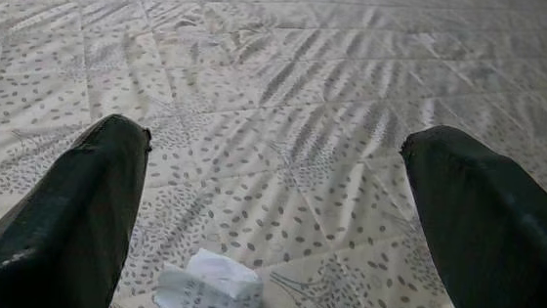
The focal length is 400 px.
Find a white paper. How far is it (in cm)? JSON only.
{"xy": [208, 300], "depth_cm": 28.5}
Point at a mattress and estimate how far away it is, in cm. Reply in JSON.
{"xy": [281, 38], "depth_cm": 62.8}
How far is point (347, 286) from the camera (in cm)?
33.7
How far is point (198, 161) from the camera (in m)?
0.412
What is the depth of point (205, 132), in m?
0.445
